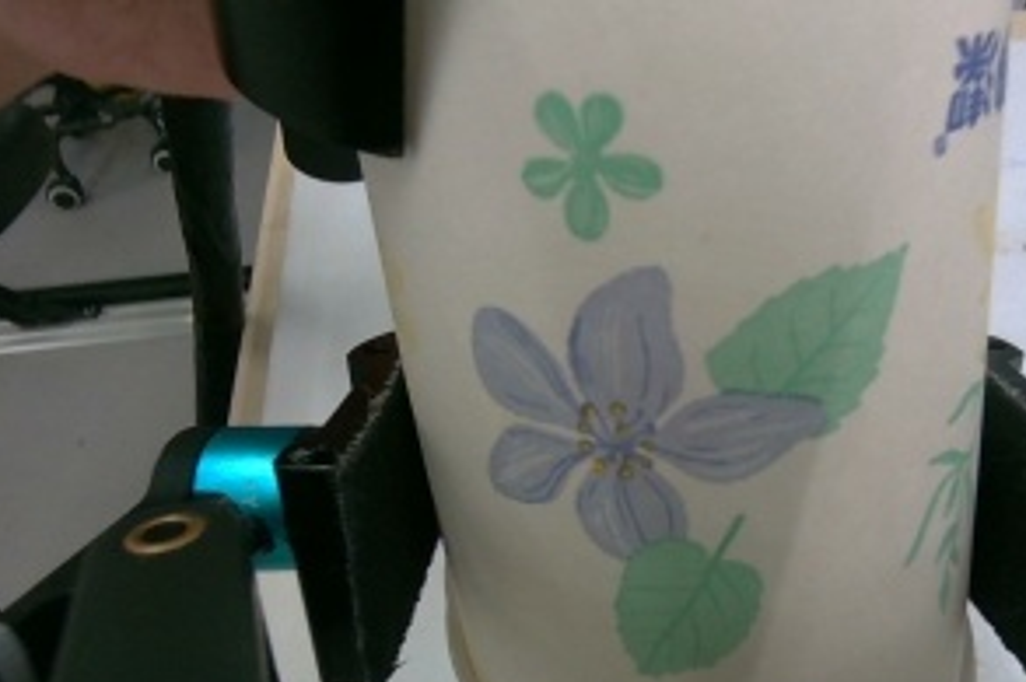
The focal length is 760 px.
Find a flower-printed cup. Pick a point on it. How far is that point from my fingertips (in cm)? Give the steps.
Where the fingertips would meet: at (675, 463), depth ≈ 11.2 cm
Flower-printed cup: at (681, 201), depth ≈ 5.9 cm
Forward = object depth − fingertip depth = 5.9 − 11.2 = -5.3 cm
Right of the fingertips ≈ -0.4 cm
Down from the fingertips ≈ -2.3 cm
Total distance = √(forward² + right² + down²) = √((-5.3)² + (-0.4)² + (-2.3)²) = 5.8 cm
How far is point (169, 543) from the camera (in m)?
0.069
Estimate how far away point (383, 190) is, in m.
0.072
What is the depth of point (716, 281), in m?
0.061
